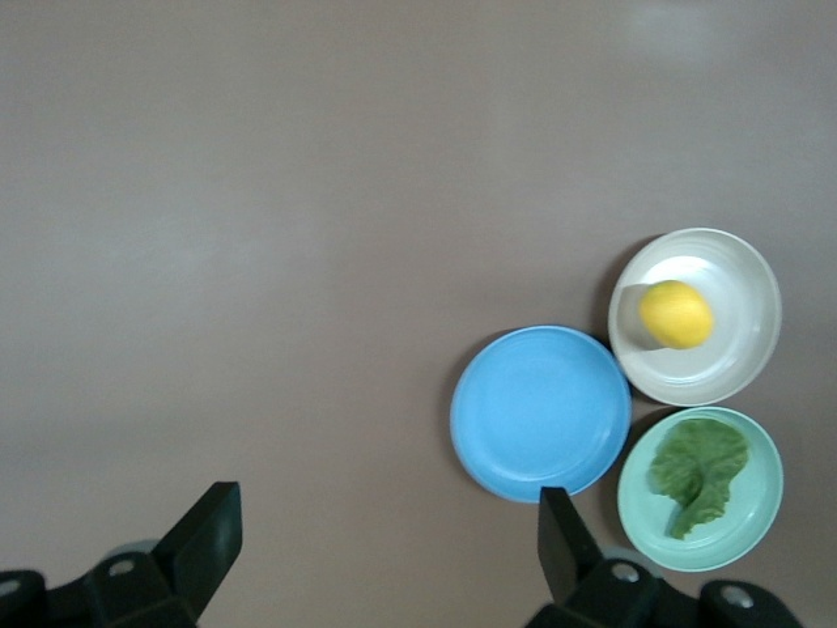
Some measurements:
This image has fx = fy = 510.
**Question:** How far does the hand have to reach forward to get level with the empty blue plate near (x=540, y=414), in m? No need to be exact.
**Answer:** I'd say 0.39 meters.

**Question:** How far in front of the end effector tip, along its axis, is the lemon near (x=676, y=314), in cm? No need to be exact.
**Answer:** I'd say 34 centimeters.

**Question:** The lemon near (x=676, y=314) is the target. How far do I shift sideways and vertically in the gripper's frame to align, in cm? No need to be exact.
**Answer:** In the gripper's frame, pointing the fingers straight at the lemon near (x=676, y=314) calls for a shift of 26 centimeters to the right and 4 centimeters up.

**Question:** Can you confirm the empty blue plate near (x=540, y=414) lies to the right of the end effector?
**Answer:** Yep.

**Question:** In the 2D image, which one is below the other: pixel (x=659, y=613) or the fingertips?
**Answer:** In the 2D image, pixel (x=659, y=613) is below the fingertips.

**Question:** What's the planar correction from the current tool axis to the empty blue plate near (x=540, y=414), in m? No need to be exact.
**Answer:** The gripper should go 0.14 meters to the right and 0.08 meters down.

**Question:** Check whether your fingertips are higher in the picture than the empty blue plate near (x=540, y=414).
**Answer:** Nope.

